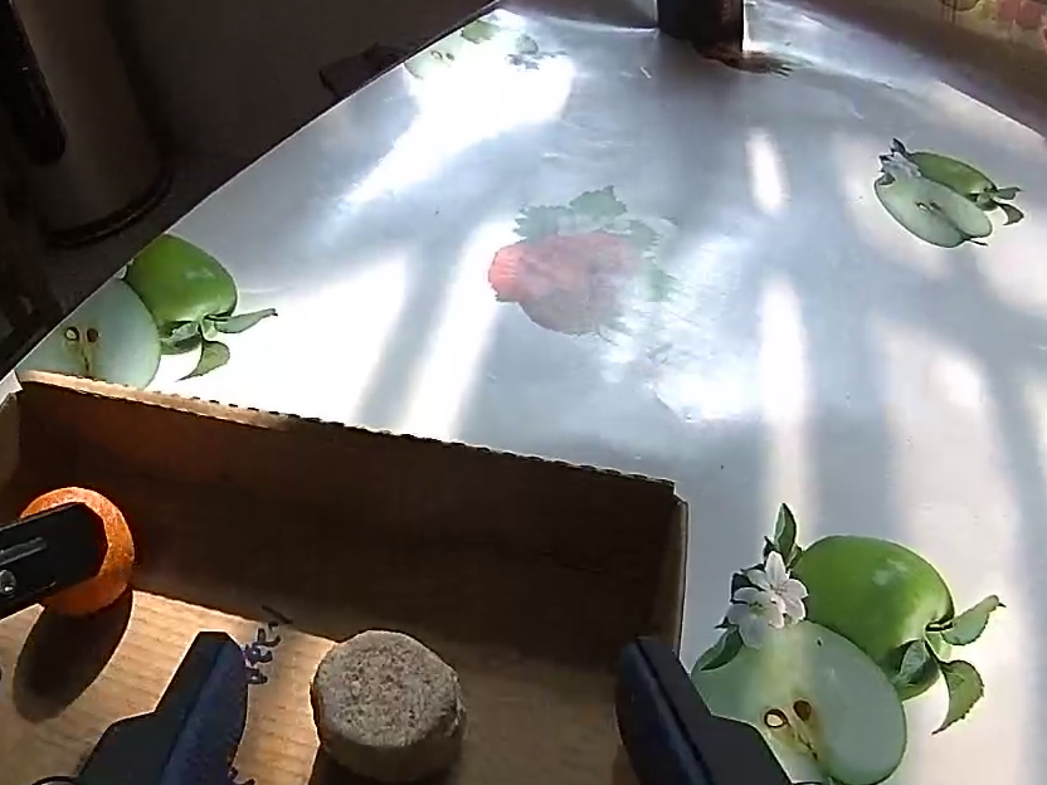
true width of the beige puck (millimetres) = 31
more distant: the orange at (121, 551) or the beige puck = orange
